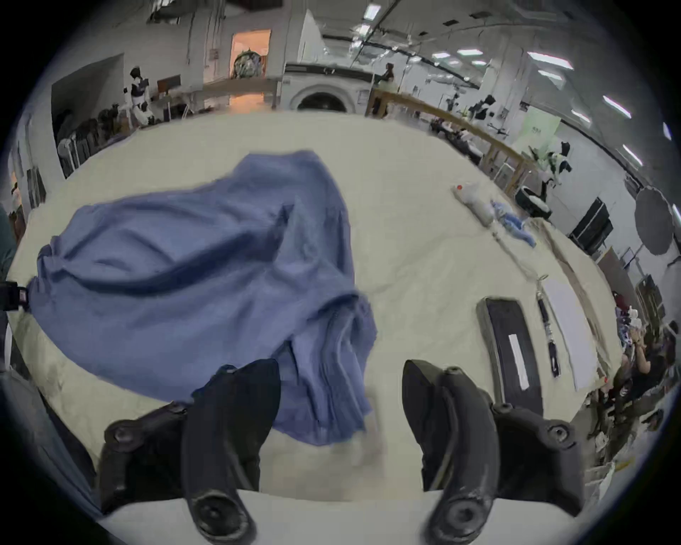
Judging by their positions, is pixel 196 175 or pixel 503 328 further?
pixel 196 175

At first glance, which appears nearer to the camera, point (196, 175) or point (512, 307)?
point (512, 307)

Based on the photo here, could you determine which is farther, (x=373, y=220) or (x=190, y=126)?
(x=190, y=126)

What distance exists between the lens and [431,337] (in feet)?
0.55

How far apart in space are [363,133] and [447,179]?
308 mm

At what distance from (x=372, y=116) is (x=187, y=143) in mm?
1242

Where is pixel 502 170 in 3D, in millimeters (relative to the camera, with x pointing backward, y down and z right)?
(-2693, -1936, 3092)

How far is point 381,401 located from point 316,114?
3.095ft

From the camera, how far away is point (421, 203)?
1.007 feet

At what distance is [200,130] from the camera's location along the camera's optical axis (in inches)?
18.11

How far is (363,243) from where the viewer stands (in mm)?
225

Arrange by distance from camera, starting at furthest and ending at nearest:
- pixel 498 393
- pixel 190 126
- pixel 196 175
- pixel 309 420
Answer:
pixel 190 126 > pixel 196 175 > pixel 498 393 > pixel 309 420

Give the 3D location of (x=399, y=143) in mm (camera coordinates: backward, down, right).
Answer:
(-543, -412, 188)

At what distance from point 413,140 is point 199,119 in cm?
94.2

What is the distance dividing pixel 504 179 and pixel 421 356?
4486 mm

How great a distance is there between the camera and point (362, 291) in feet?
0.62

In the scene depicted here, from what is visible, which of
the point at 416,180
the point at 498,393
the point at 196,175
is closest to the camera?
the point at 498,393

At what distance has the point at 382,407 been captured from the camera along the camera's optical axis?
127 millimetres

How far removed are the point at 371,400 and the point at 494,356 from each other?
0.14 m

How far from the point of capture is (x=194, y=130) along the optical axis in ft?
1.51

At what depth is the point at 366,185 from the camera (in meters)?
0.31

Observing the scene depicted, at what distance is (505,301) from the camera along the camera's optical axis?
0.20 metres

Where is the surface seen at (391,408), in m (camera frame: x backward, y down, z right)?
(-0.127, 0.103, 0.038)
